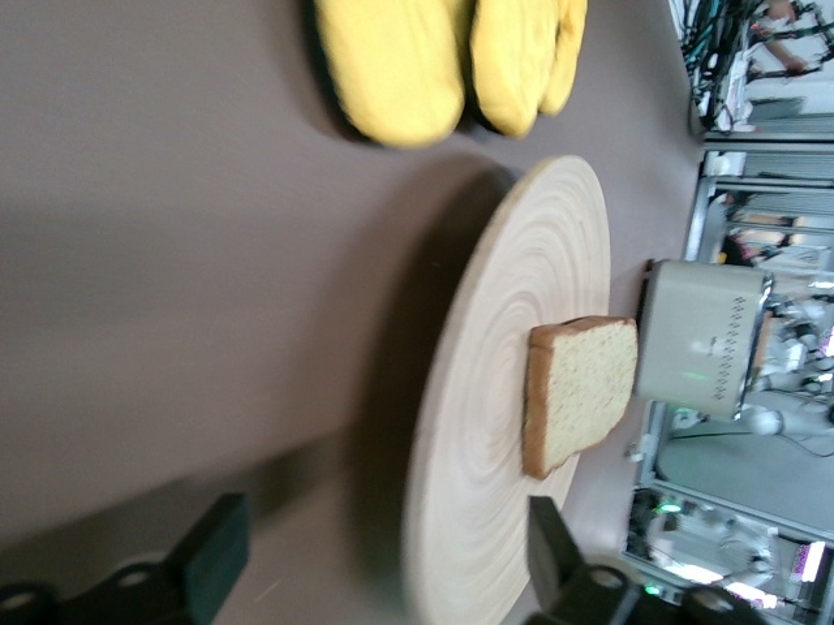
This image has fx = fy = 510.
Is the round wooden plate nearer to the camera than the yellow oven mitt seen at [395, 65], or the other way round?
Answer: The yellow oven mitt is closer to the camera.
